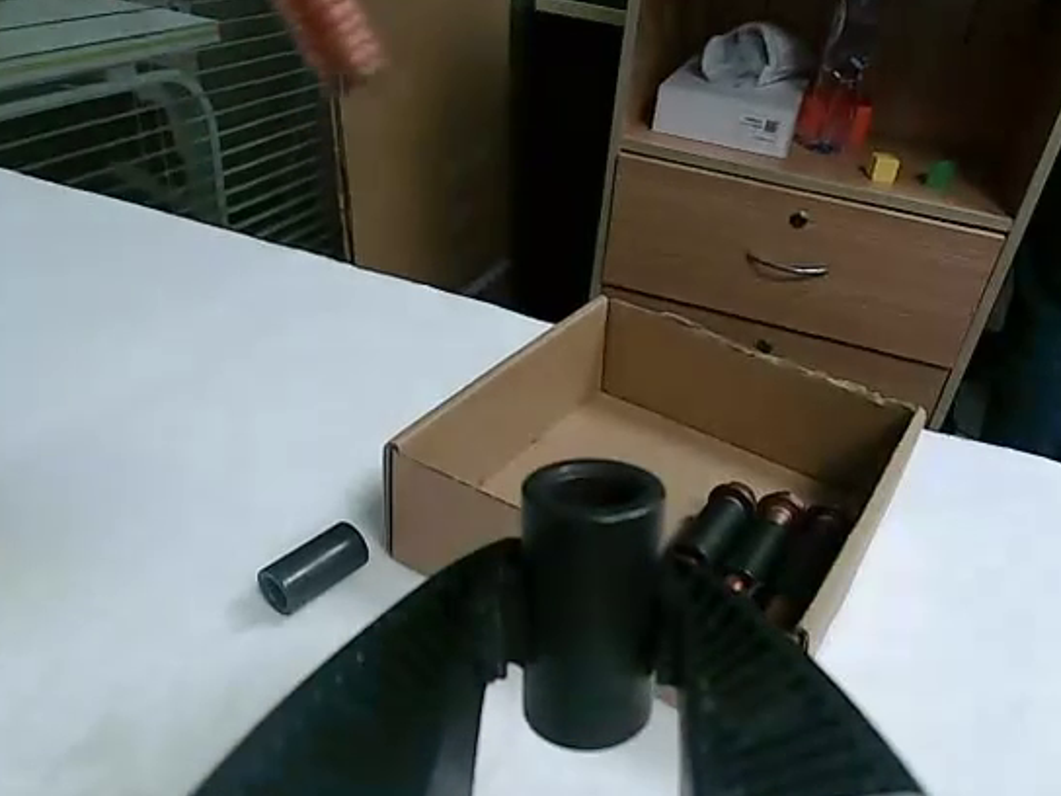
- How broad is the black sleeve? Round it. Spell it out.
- Two centimetres
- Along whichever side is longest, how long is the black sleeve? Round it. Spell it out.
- Four centimetres
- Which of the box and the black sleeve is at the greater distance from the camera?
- The box
